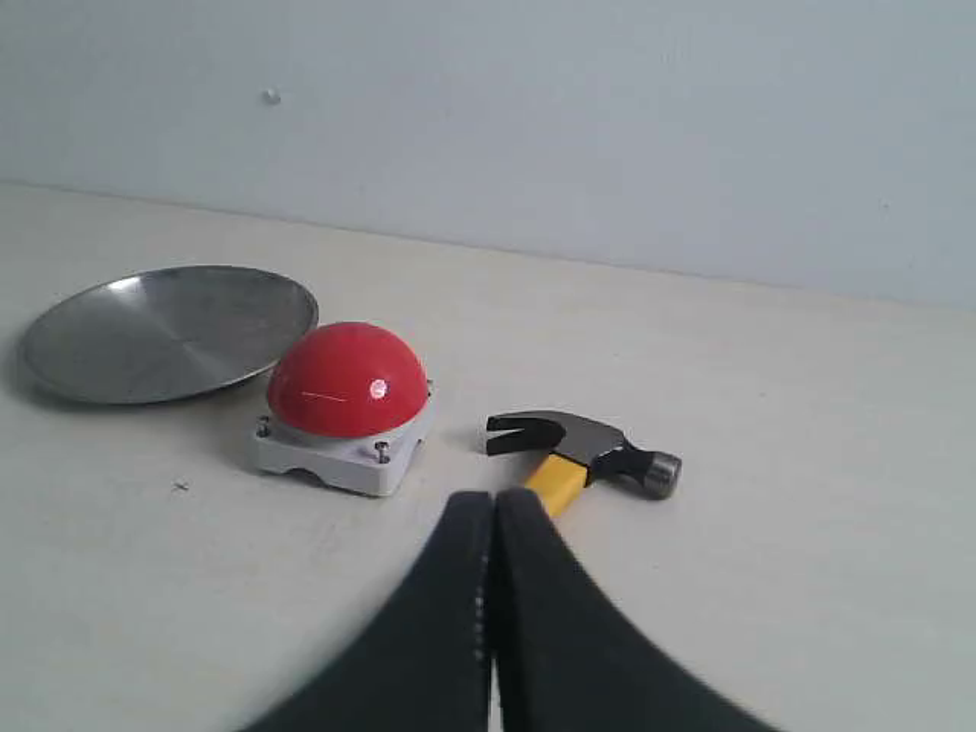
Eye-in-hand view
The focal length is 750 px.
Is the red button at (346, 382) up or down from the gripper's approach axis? down
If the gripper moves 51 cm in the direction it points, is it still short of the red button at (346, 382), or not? nope
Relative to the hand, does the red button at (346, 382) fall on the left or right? left
